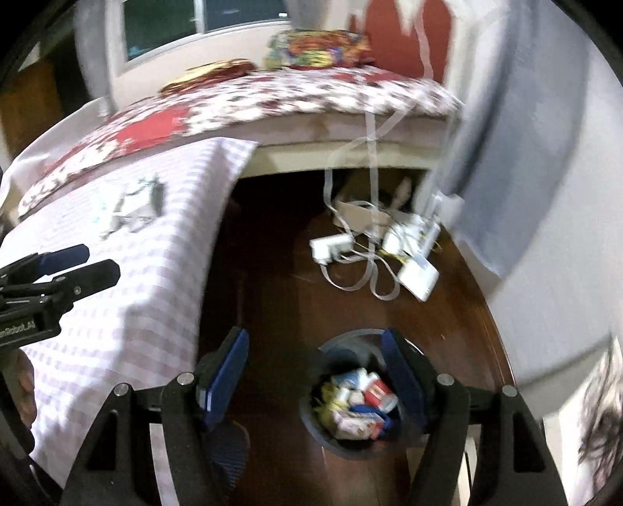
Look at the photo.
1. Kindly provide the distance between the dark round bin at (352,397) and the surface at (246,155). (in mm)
The surface at (246,155) lies at a distance from the dark round bin at (352,397) of about 637 millimetres.
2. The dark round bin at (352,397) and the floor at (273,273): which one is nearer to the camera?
Between the dark round bin at (352,397) and the floor at (273,273), the one more in the foreground is the dark round bin.
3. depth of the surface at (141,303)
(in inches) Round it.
Measured from the camera, the surface at (141,303) is 9 inches away.
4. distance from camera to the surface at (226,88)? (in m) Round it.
The surface at (226,88) sits 0.66 metres from the camera.
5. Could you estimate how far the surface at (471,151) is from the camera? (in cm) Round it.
In camera coordinates, the surface at (471,151) has a depth of 41 centimetres.
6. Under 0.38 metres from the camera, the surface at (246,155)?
Nope.
